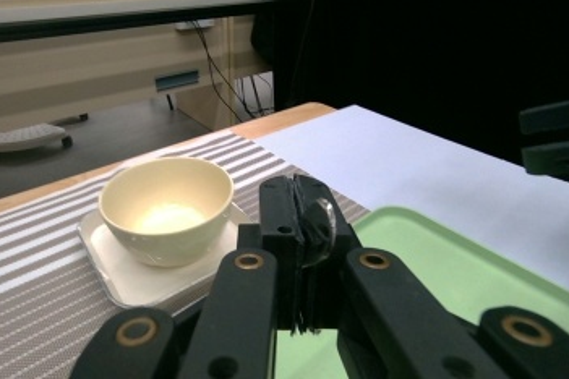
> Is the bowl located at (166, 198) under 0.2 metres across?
yes
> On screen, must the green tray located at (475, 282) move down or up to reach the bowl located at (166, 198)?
up
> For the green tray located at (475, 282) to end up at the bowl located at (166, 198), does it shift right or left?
left
